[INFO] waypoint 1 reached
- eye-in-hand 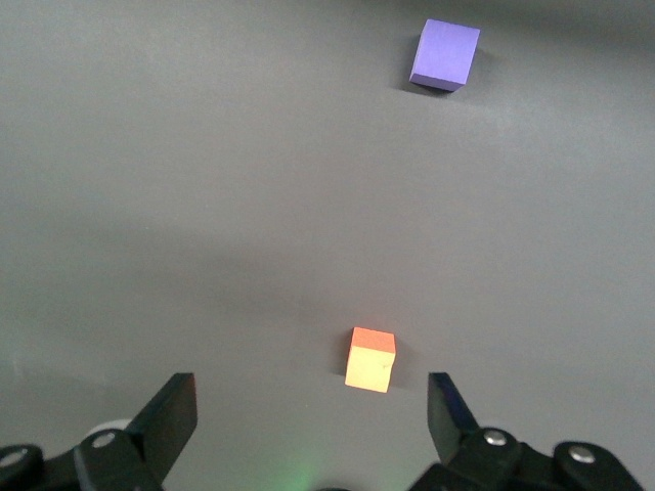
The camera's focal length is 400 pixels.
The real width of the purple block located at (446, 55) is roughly 6.5 centimetres.
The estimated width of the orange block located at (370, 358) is 6.3 centimetres.
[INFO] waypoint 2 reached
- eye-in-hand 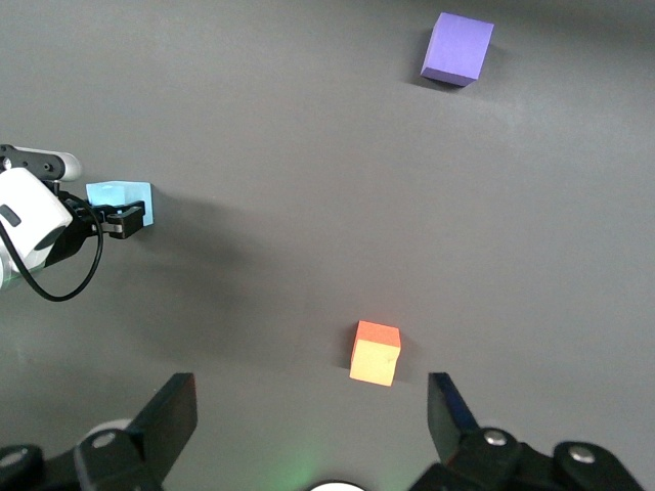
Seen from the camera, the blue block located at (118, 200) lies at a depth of 53.4 centimetres.
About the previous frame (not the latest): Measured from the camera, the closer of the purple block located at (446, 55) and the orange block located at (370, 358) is the purple block.
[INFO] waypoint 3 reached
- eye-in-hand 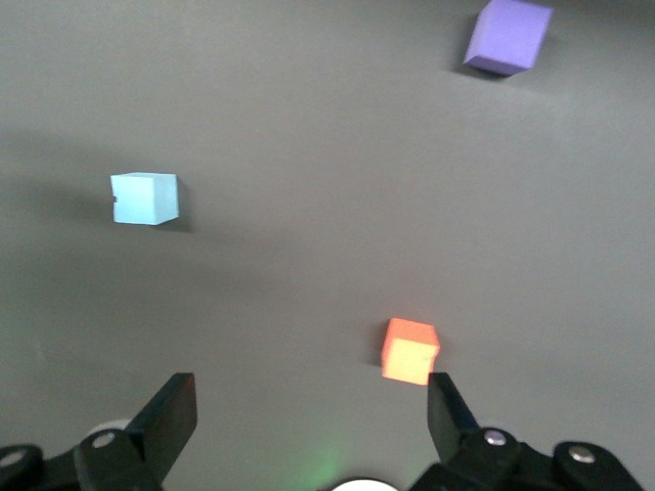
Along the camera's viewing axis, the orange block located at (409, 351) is 52.8 centimetres out.
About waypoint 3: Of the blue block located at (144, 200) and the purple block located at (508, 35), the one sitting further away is the blue block.
